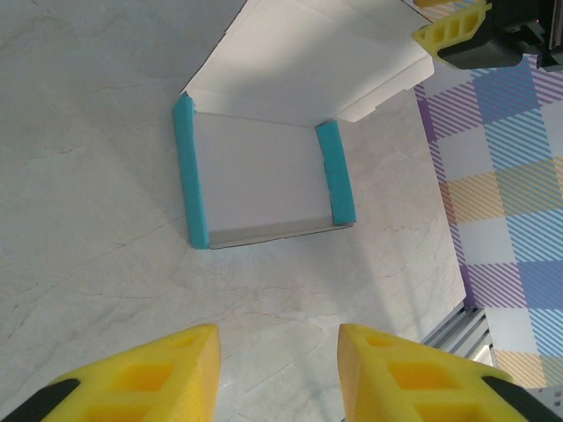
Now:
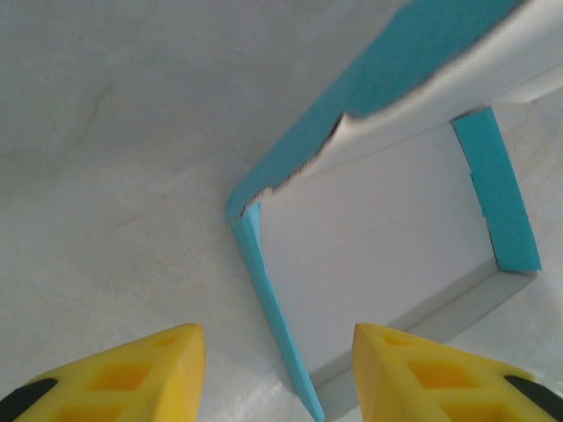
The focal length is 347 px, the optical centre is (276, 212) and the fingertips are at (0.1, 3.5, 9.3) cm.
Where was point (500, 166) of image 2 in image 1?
[340, 162]
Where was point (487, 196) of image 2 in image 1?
[332, 178]
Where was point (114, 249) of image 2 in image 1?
[98, 99]
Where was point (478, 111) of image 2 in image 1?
[330, 122]
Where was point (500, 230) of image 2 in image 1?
[337, 200]
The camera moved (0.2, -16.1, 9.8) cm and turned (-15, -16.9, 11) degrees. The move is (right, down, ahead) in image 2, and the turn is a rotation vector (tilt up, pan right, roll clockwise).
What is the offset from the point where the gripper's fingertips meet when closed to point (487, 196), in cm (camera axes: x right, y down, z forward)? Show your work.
In image 1: (332, 178)
Lens distortion: small
Without the rotation = (332, 178) rotated by (15, 16.9, -11) degrees = (435, 50)
Disparity in y = 50 - 196 = -146 px
Pixels from centre = 50 - 212 = -162 px
Depth = (focal length * move down - pixels from centre * move ahead) / disparity = (347 * (-16.1) - (-162) * 9.8) / (-146) = (-5586.7 - (-1587.6)) / (-146) = -3999.1 / (-146) = 27.4 cm
Right of the camera ~ 16.9 cm
Down from the camera ~ -1.3 cm
From the fingertips = (right, down, depth) - fingertips = (16.9, -1.3, 27.4) - (0.1, 3.5, 9.3) = (16.8, -4.8, 18.1) cm
If I closed now, would that point be between the fingertips? no
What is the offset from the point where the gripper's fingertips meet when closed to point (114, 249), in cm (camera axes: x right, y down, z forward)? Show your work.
In image 1: (98, 99)
Lens distortion: small
Without the rotation = (98, 99) rotated by (15, 16.9, -11) degrees = (175, 35)
Disparity in y = 35 - 249 = -214 px
Pixels from centre = 35 - 212 = -177 px
Depth = (focal length * move down - pixels from centre * move ahead) / disparity = (347 * (-16.1) - (-177) * 9.8) / (-214) = (-5586.7 - (-1734.6)) / (-214) = -3852.1 / (-214) = 18.0 cm
Right of the camera = (x - centre x) * depth / focal length = (114 - 276) * 18.0 / 347 = -8.4 cm
Down from the camera = (y - centre y) * depth / focal length = (249 - 212) * 18.0 / 347 = 1.9 cm
From the fingertips = (right, down, depth) - fingertips = (-8.4, 1.9, 18.0) - (0.1, 3.5, 9.3) = (-8.5, -1.6, 8.7) cm
If I closed now, would that point be between the fingertips? no
